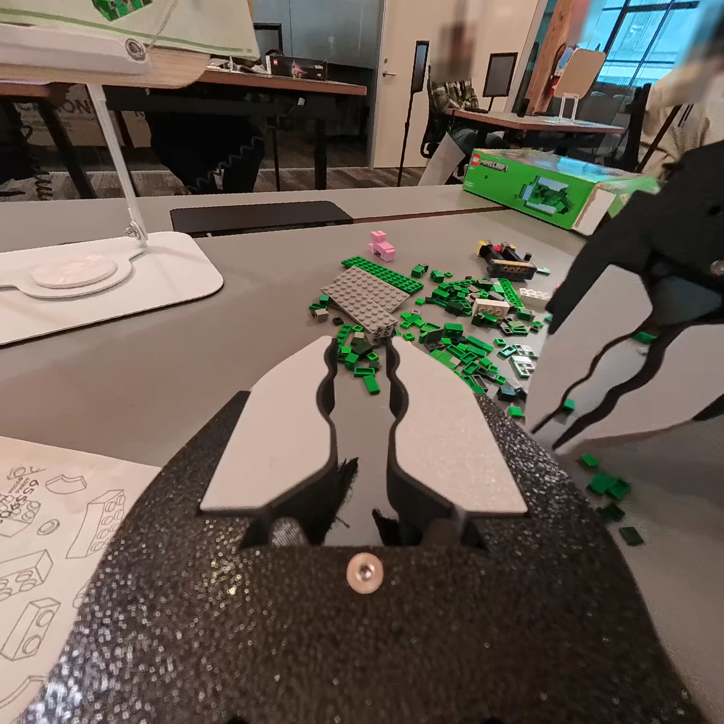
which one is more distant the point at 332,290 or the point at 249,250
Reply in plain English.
The farther one is the point at 249,250.

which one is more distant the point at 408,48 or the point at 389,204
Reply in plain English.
The farther one is the point at 408,48.

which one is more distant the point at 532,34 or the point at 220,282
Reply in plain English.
The farther one is the point at 532,34.

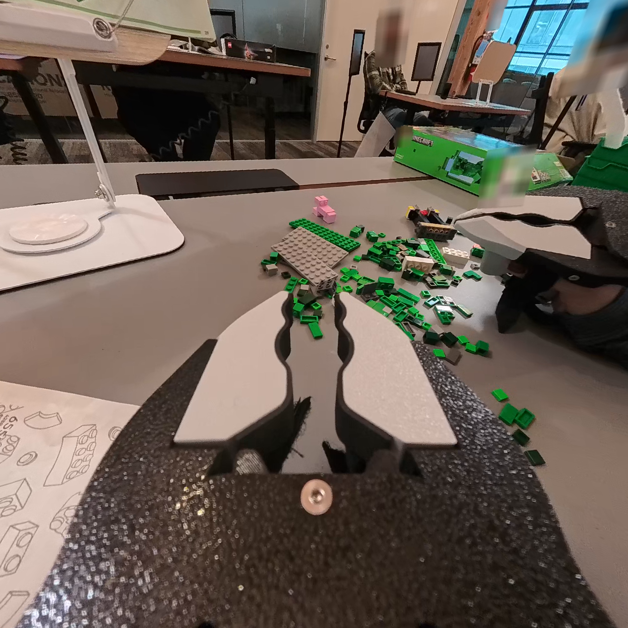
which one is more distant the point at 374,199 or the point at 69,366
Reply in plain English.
The farther one is the point at 374,199.

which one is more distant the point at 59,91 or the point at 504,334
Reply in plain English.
The farther one is the point at 59,91.

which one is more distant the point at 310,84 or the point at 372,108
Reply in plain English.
The farther one is the point at 310,84.

